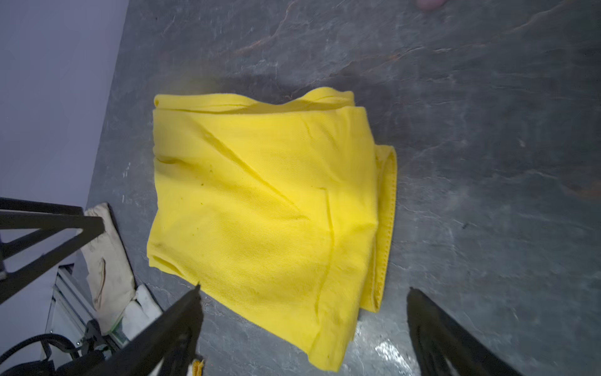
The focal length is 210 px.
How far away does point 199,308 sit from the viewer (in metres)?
0.10

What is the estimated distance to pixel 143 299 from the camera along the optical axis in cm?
36.1

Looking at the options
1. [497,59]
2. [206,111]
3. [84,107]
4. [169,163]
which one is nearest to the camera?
[497,59]

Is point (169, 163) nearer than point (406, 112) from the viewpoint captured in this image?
No

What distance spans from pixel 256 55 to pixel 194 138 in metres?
0.15

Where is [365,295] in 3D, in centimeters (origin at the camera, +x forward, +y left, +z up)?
(19.9, -6.1, -9.8)

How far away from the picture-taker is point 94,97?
1.730 ft

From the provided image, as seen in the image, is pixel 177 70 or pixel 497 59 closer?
pixel 497 59

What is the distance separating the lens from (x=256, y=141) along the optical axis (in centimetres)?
20.7

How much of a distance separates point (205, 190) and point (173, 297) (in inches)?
7.98

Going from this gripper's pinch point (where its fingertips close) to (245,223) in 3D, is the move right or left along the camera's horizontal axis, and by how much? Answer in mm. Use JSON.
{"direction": "left", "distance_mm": 62}

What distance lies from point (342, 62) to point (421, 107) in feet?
0.33

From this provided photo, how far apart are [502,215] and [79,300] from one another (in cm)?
77.9

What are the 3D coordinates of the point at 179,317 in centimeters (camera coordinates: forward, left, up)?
(8.2, 4.7, -4.8)

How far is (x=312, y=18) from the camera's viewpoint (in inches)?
10.42

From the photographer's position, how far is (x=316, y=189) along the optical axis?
0.19m

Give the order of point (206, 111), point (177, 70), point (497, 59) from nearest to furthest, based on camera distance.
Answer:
1. point (497, 59)
2. point (206, 111)
3. point (177, 70)

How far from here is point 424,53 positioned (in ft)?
0.67

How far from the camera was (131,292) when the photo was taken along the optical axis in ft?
1.23

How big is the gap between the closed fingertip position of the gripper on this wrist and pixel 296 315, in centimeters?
11.1

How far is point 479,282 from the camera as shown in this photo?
0.17 m

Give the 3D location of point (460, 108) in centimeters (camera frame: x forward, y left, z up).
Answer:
(18.8, -14.3, 6.2)

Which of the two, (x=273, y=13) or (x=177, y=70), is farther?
(x=177, y=70)

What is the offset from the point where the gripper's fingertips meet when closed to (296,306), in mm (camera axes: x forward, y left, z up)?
(96, 5, -53)

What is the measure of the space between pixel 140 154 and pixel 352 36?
425mm

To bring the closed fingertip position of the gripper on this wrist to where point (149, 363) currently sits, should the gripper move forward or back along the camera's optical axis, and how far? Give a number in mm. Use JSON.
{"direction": "back", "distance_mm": 27}

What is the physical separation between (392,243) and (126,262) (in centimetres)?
46.7
